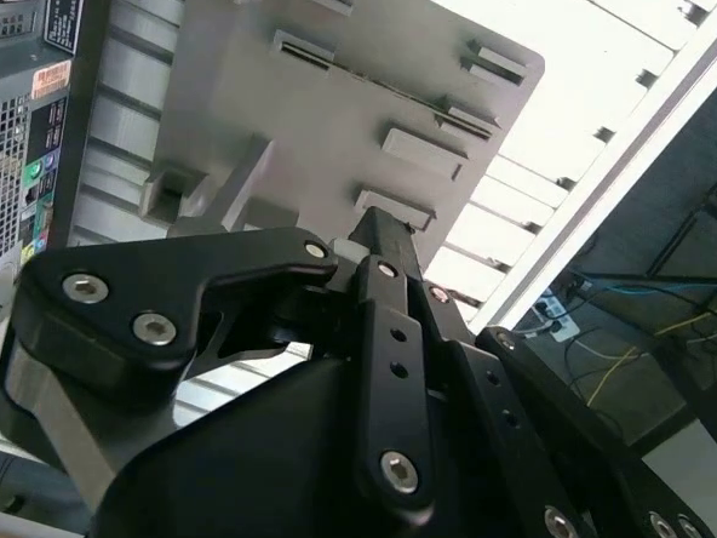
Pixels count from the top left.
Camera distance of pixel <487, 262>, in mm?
382
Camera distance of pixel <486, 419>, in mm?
85
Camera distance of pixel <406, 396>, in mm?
81
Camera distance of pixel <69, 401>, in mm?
69
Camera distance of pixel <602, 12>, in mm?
283
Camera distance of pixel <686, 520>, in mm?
88
